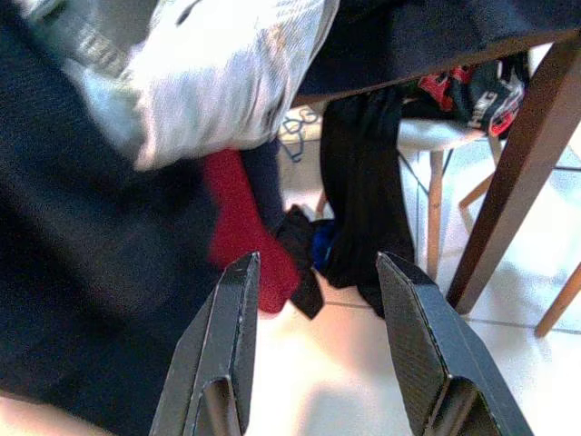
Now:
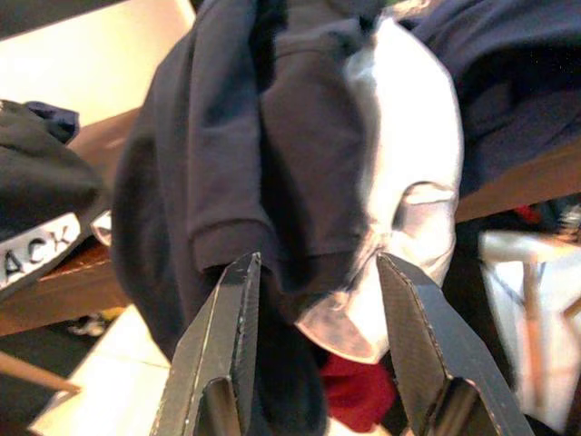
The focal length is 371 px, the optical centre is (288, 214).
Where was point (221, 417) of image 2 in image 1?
on the gripper
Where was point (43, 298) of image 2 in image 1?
out of view
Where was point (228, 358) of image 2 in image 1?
on the gripper
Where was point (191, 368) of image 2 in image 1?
on the gripper
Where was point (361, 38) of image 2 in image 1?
out of view
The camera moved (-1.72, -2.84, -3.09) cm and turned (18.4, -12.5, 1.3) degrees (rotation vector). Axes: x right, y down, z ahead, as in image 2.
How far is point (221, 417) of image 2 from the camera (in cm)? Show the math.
In image 1: it moves with the camera, so can't triangulate
Depth: about 6.7 cm
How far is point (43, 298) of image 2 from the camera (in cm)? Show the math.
In image 1: out of view, so can't triangulate
Depth: about 36.9 cm
